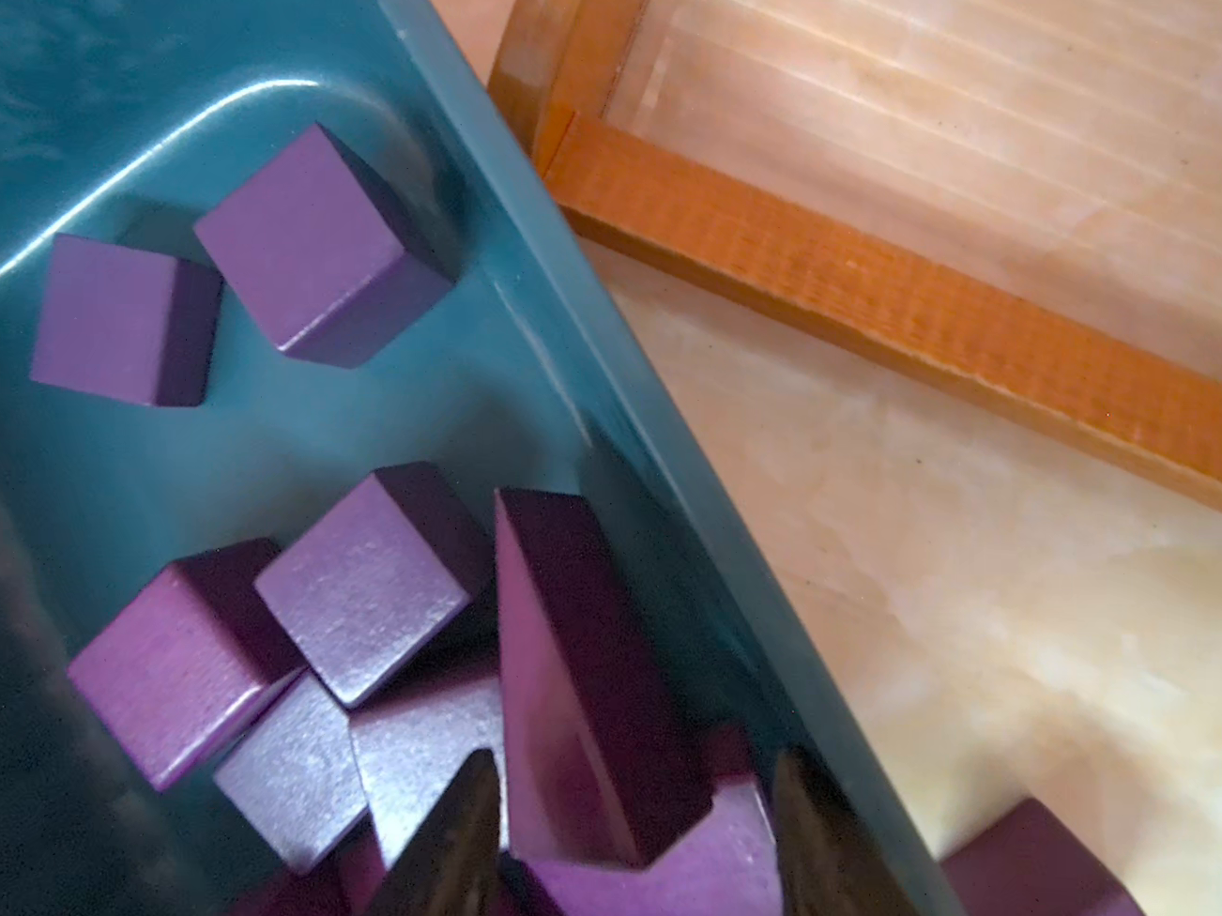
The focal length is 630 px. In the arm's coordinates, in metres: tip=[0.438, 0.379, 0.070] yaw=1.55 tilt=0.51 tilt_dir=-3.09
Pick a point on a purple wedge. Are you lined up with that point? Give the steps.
Purple wedge: at (585, 664)
Where the gripper would land: (633, 787)
Offset right in the picture ≈ -0.008 m
Offset up in the picture ≈ 0.015 m
Picture right, in the arm's axes = (cos(yaw), sin(yaw)) = (cos(1.55), sin(1.55)) = (0.021, 1.000)
Picture up, in the arm's axes = (-sin(yaw), cos(yaw)) = (-1.000, 0.021)
Move = offset right × picture right + offset up × picture up = -0.008 × (0.021, 1.000) + 0.015 × (-1.000, 0.021) = (-0.015, -0.008) m
Target = tip + move = (0.438, 0.379) + (-0.015, -0.008) = (0.423, 0.371) m
Distance to move = √((-0.015)² + (-0.008)²) = 0.017 m
Lined up (within 0.02 m)? 0.017 < 0.02, so yes
